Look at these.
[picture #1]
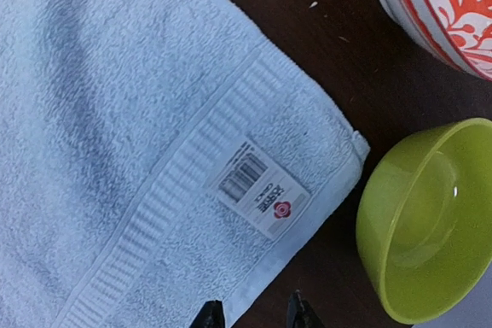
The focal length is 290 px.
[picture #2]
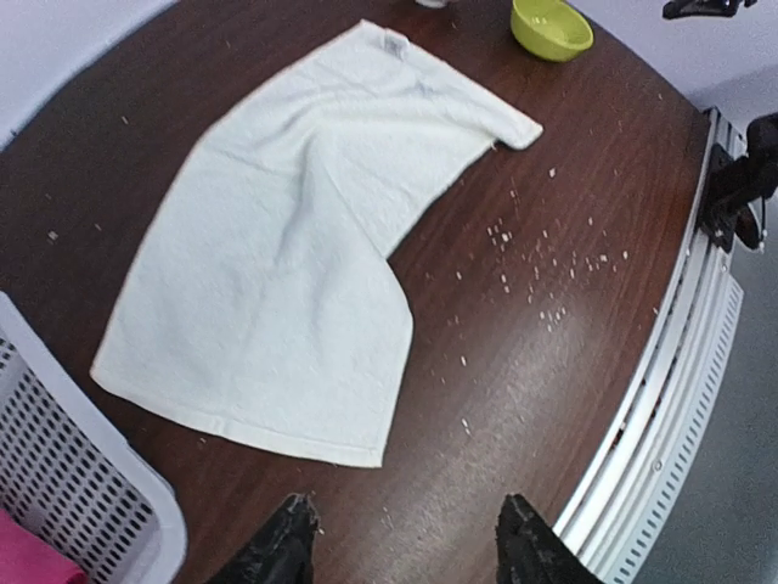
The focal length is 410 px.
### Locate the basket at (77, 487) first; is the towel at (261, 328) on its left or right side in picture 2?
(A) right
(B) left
A

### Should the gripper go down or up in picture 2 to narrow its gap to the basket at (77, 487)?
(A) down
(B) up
A

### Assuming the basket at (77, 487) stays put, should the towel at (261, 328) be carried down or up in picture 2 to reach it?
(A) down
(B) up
A

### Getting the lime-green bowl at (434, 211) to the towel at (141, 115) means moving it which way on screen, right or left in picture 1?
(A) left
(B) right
A

